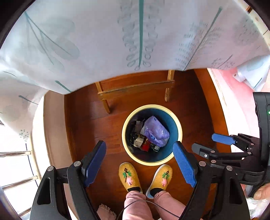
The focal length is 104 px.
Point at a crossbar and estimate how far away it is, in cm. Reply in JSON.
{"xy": [135, 89], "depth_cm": 53.1}
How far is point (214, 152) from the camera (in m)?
0.106
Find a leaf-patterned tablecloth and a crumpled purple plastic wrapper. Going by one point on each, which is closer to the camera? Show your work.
Leaf-patterned tablecloth: at (118, 37), depth ≈ 8.3 cm
Crumpled purple plastic wrapper: at (156, 132), depth ≈ 49.9 cm
Depths: 8.3 < 49.9
Answer: leaf-patterned tablecloth
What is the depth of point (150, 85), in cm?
53.6
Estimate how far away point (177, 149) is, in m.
0.100
